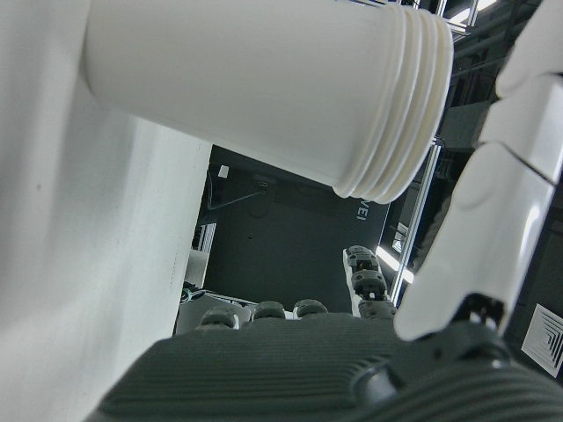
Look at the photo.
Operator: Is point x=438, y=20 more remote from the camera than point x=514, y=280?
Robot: yes
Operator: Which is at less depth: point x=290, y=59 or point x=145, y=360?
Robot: point x=145, y=360
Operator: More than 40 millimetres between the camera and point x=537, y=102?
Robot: yes
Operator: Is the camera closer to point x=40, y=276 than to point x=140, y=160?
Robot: yes
